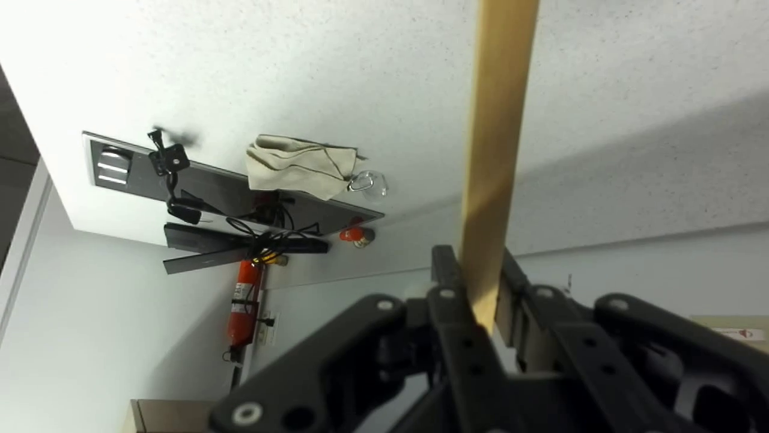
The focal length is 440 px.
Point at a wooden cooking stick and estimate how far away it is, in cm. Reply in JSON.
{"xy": [497, 158], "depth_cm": 12.9}
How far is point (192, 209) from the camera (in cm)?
96.2
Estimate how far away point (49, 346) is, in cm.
144.5
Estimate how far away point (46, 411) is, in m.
1.402
